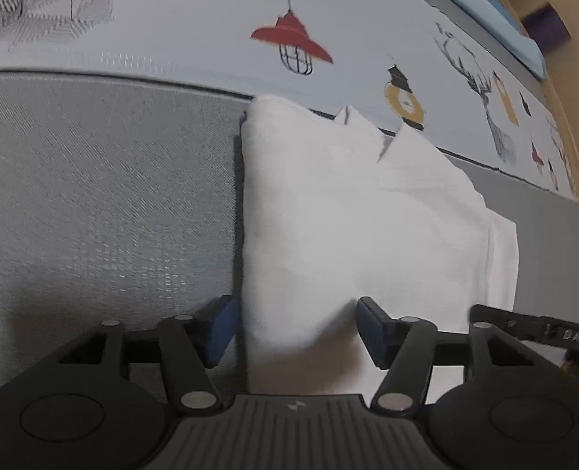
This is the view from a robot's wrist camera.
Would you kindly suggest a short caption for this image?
White folded cloth on a grey surface
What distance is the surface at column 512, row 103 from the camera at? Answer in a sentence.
As far as I can tell, the surface at column 512, row 103 is 22.0 inches from the camera.
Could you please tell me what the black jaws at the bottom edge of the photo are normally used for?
They are normally used for gripping and picking up objects.
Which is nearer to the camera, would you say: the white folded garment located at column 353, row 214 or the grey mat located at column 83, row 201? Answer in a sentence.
In the depth comparison of the white folded garment located at column 353, row 214 and the grey mat located at column 83, row 201, the closer one is the grey mat.
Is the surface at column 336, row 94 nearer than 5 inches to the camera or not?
No
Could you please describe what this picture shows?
A folded piece of white fabric lies on a grey surface with a patterned pale border, with black gripper parts visible along the bottom of the view.
